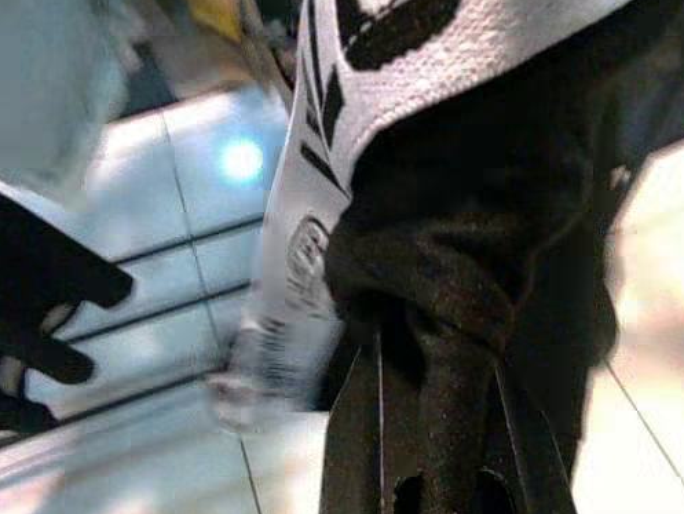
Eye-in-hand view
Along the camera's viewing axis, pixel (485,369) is 2.9 in out.
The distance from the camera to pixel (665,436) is 30.5 in.
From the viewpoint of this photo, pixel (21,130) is 15.9 in away.
